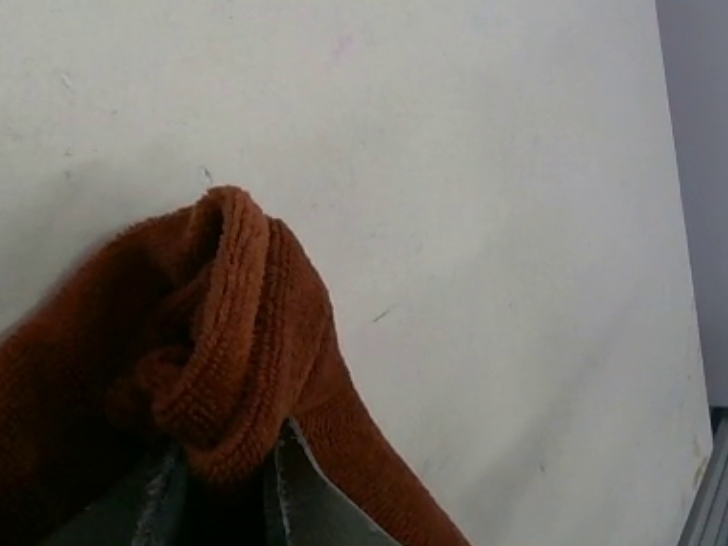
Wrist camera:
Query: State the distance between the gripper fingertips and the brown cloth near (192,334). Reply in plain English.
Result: Estimated at 26 millimetres.
